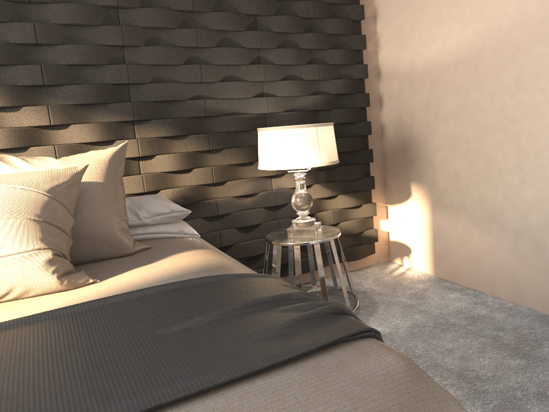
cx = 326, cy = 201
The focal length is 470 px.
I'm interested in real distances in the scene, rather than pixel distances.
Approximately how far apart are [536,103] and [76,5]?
7.83ft

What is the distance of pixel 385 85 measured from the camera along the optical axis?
345cm

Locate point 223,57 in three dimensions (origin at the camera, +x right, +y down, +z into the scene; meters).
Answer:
(-0.61, -0.86, 2.80)

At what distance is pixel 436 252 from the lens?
3.24m

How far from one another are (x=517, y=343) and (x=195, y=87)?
221 cm

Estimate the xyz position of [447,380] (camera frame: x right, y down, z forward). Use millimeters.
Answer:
(508, 752, 1984)

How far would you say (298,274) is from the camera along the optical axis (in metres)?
2.57

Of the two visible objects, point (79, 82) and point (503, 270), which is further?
point (503, 270)

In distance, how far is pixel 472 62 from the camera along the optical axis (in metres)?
2.73

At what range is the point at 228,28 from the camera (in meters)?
2.79

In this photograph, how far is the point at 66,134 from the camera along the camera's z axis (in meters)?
2.45

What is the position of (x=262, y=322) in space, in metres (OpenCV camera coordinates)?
(-0.16, 0.30, 1.19)

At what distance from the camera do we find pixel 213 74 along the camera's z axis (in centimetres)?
279

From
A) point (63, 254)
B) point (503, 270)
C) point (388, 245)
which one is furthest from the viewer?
point (388, 245)

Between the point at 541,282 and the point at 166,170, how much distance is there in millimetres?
2171

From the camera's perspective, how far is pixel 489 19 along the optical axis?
2.58 metres

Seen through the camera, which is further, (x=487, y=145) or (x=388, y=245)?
(x=388, y=245)

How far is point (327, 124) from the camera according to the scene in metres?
2.56

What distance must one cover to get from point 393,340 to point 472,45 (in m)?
1.71

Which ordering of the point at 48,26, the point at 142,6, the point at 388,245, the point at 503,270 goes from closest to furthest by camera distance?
the point at 48,26, the point at 142,6, the point at 503,270, the point at 388,245

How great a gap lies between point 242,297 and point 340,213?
2035mm

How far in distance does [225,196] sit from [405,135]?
4.35 feet

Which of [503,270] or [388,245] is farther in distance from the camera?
[388,245]
